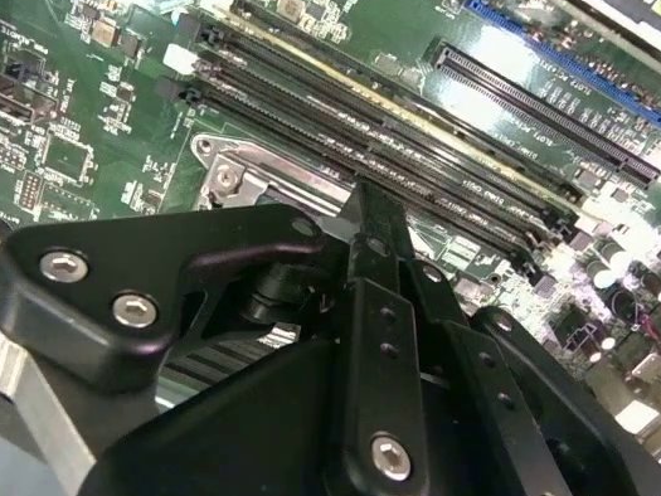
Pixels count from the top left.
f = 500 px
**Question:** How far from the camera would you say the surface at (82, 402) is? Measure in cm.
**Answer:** About 6.9 centimetres

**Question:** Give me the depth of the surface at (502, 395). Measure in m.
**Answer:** About 0.088 metres

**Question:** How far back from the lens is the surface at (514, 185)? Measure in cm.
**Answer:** About 18.6 centimetres

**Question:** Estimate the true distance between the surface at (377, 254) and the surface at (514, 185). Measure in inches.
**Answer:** About 3.6 inches

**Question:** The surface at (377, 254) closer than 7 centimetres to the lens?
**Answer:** No

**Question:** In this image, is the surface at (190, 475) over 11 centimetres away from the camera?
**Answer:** No

